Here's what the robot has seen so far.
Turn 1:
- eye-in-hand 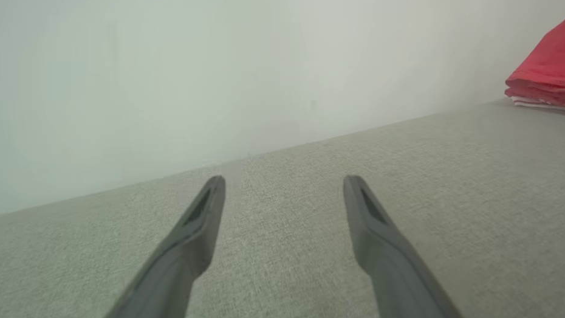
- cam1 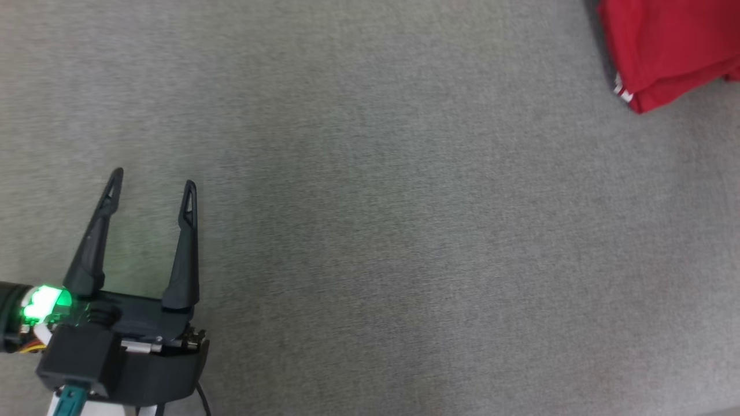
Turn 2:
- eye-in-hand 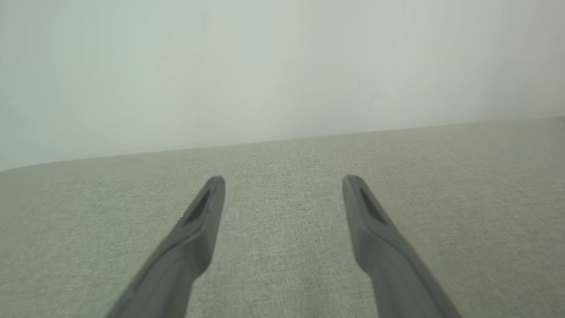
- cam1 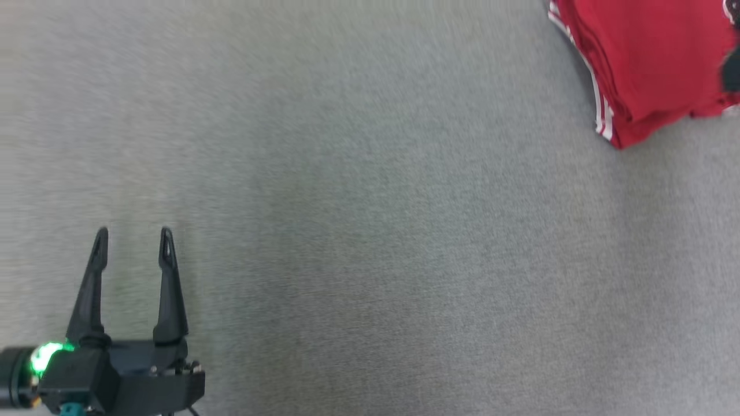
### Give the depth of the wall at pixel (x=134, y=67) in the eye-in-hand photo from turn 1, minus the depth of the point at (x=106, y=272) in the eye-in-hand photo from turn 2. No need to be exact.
21 cm

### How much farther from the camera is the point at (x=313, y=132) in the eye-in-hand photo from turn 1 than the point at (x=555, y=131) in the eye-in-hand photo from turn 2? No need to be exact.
17 cm

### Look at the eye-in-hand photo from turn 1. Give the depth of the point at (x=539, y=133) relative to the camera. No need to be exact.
approximately 30 cm

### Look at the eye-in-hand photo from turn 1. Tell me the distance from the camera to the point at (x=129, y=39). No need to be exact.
approximately 38 cm

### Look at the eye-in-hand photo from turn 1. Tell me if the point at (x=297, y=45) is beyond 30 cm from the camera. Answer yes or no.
yes

